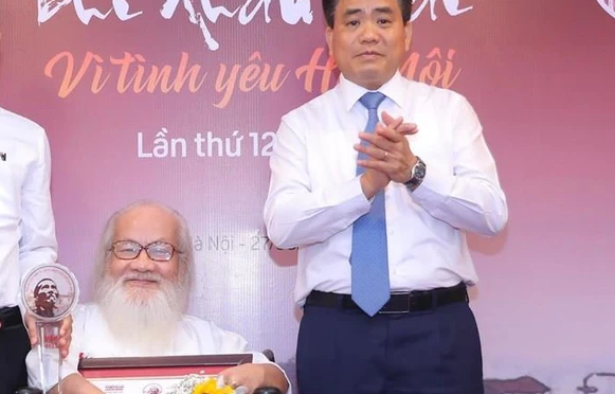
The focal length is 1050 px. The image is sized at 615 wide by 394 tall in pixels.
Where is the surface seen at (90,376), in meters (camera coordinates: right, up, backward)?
(-0.63, -0.52, -2.99)

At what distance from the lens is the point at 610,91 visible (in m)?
4.05

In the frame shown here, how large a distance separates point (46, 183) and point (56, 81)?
688 millimetres

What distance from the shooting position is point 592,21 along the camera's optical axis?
4068 millimetres

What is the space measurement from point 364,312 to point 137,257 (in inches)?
29.3

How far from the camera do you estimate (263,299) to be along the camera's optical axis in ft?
13.3

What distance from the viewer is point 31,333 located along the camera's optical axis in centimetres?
298

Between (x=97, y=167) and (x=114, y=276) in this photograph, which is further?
(x=97, y=167)

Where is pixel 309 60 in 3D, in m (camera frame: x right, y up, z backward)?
(0.01, 0.52, -4.05)

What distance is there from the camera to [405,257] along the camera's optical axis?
3.17m

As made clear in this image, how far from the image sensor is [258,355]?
324 centimetres

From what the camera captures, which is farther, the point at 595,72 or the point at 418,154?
the point at 595,72

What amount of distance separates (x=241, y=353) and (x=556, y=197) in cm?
148

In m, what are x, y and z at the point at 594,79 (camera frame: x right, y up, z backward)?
(1.08, 0.44, -4.05)

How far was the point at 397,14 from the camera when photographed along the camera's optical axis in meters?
3.32

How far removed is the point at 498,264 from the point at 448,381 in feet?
3.44

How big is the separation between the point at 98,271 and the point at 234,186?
0.82 m

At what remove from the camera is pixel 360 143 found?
3.04 metres

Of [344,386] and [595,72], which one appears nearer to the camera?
[344,386]

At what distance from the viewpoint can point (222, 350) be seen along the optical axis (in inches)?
133

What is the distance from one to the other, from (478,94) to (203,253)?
1.21 meters
